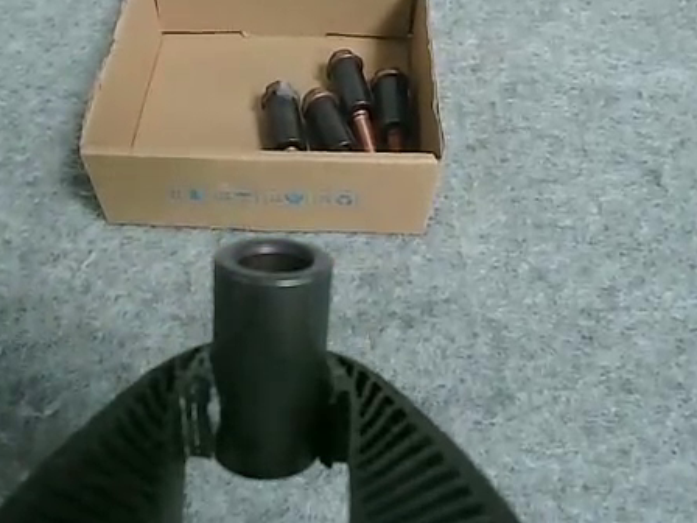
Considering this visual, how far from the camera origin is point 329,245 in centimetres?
32.6

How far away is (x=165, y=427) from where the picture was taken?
0.10m

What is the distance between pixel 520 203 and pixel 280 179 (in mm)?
121

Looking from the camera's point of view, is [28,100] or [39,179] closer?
[39,179]

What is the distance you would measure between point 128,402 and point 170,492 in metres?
0.02

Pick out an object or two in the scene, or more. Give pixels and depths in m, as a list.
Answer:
- box [260,192]: 0.306 m
- black sleeve [269,357]: 0.105 m

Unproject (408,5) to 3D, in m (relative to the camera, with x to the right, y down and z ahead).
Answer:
(0.034, -0.145, 0.394)

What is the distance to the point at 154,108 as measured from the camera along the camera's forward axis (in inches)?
14.73

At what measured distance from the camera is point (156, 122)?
0.37 meters

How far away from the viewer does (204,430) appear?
0.11 metres

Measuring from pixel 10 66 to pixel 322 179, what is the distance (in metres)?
0.22

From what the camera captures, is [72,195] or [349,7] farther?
[349,7]

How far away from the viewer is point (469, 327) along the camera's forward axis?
0.994 ft

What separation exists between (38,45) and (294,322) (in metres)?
0.37

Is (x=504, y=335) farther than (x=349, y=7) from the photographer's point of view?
No

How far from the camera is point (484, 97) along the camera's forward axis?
387 millimetres

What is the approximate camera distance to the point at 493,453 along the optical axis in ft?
0.89

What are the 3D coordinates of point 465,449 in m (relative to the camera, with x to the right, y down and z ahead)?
(0.044, 0.071, 0.273)
